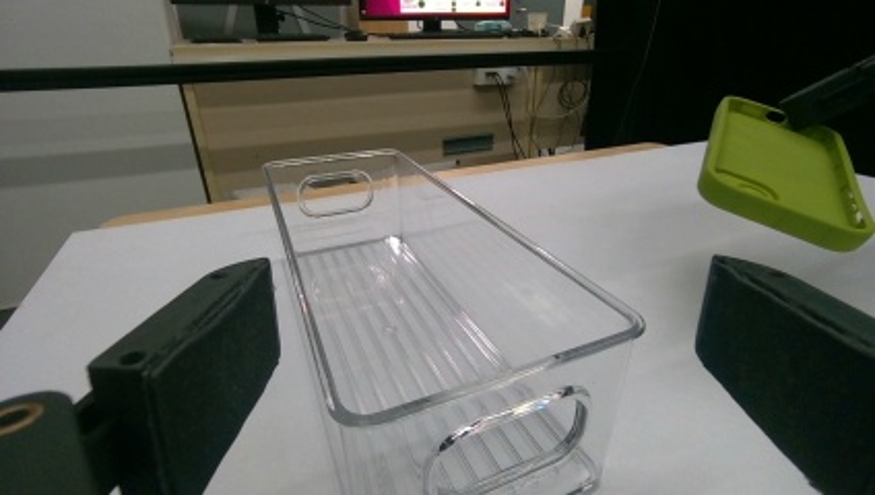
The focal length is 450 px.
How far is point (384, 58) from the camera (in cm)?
111.5
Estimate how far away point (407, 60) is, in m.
1.137
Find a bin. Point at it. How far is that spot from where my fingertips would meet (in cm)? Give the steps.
Where the fingertips would meet: pixel (476, 276), depth ~ 11.4 cm
Bin: pixel (434, 310), depth ~ 28.0 cm
Ahead = object depth - fingertip depth = 28.0 - 11.4 = 16.6 cm
Right of the fingertips ~ -1.2 cm
Down from the fingertips ~ 3.2 cm
Distance = sqrt(ahead**2 + right**2 + down**2) = sqrt(16.6**2 + (-1.2)**2 + 3.2**2) = 16.9 cm
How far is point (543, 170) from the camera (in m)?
0.544
